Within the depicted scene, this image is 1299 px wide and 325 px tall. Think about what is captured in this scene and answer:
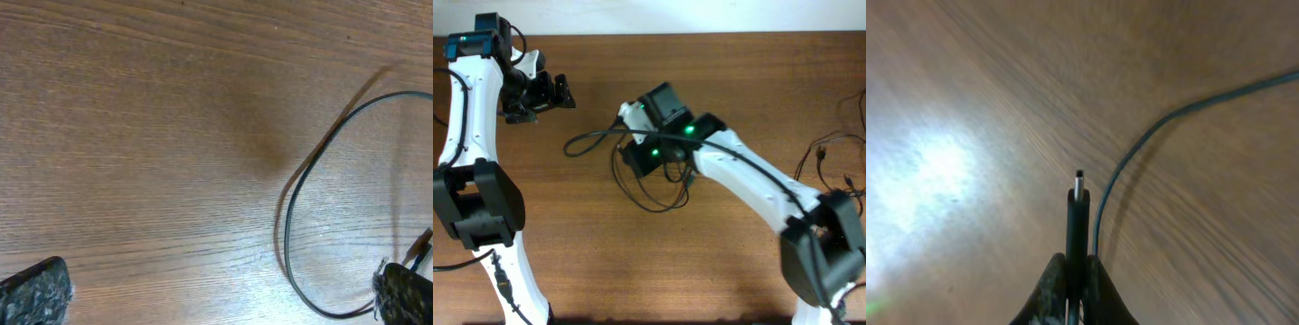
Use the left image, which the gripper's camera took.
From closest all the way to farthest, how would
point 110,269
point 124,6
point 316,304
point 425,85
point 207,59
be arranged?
point 124,6 → point 207,59 → point 110,269 → point 425,85 → point 316,304

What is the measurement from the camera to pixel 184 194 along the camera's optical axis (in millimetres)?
240

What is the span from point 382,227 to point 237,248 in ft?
0.510

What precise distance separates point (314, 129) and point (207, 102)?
0.091m

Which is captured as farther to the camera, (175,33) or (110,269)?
(110,269)

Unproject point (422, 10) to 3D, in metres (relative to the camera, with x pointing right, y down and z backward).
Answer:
(0.162, -0.120, -0.247)

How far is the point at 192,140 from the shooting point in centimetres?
22.8

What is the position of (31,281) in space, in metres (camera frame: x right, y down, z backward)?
(-0.044, 0.028, -0.078)

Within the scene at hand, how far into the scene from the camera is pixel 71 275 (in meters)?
0.235

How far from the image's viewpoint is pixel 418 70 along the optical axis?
26.5 centimetres

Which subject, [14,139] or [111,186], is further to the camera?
[111,186]

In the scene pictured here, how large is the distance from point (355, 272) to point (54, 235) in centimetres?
28.1

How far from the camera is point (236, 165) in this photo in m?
0.244

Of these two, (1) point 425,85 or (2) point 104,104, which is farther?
(1) point 425,85

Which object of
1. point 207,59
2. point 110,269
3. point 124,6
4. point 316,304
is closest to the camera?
point 124,6

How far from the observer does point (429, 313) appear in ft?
0.237

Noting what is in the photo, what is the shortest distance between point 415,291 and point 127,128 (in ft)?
0.588

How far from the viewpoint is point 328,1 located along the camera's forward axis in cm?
22.2

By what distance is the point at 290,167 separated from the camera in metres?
0.259

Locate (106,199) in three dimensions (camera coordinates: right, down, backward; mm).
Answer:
(-74, 25, -223)

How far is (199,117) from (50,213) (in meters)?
0.116

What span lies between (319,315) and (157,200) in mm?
222

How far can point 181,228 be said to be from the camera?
0.248 m
